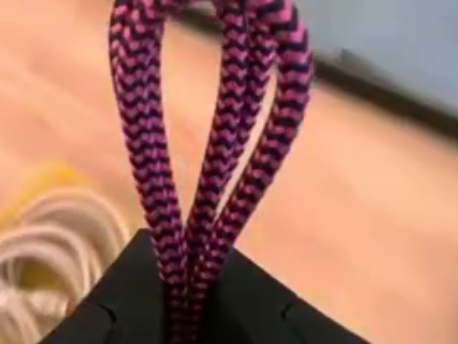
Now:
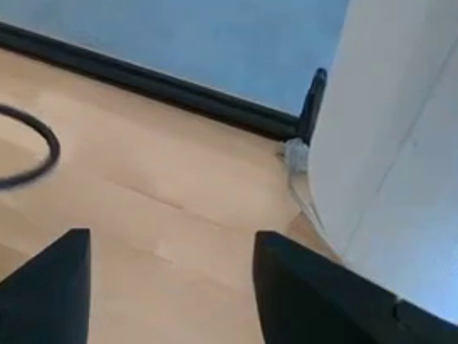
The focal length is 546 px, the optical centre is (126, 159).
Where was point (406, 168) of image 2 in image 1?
out of view
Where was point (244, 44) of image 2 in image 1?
[444, 22]
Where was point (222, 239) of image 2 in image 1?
[422, 253]
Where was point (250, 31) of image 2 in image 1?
[455, 7]
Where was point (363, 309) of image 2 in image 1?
on the gripper
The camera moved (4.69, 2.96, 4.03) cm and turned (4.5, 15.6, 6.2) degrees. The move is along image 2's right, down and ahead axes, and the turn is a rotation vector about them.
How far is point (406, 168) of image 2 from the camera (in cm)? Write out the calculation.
Match in image 1: out of view, so can't triangulate
Depth by eye ≈ 19.3 cm
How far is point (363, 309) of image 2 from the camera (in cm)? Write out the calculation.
Match in image 1: it moves with the camera, so can't triangulate
Depth by eye ≈ 7.2 cm
